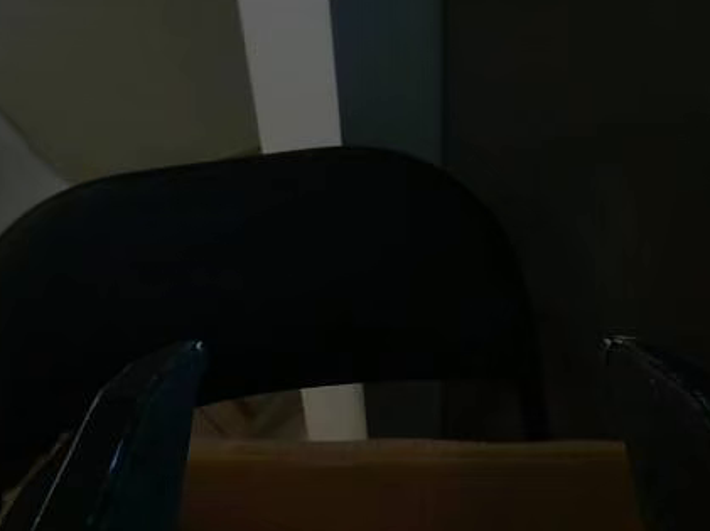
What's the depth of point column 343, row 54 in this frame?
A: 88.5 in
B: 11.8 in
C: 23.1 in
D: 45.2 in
C: 23.1 in
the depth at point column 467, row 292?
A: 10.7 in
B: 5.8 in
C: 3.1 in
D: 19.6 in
D: 19.6 in
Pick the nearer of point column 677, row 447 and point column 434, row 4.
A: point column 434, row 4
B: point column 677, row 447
B: point column 677, row 447
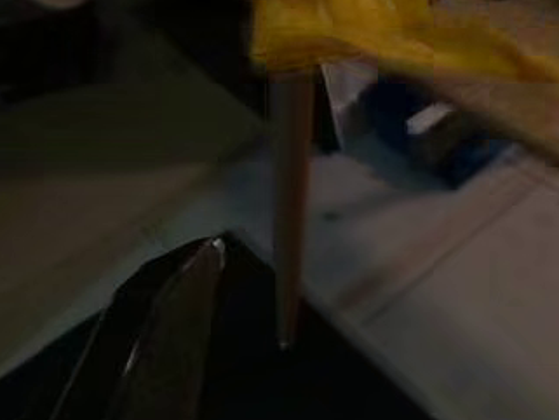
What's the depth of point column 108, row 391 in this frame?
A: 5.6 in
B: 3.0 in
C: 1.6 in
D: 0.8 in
B: 3.0 in
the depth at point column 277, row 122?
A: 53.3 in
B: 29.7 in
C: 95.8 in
B: 29.7 in
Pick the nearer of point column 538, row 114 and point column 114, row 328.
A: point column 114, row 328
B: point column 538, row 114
A: point column 114, row 328
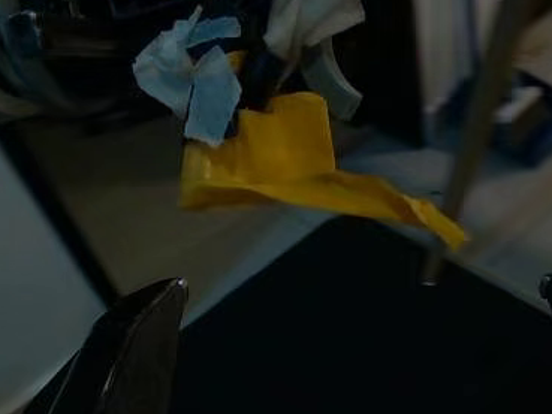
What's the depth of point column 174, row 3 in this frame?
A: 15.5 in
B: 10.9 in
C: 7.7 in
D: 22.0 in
C: 7.7 in
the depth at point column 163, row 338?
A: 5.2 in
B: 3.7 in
B: 3.7 in
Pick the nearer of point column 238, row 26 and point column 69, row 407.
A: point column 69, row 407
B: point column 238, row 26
A: point column 69, row 407
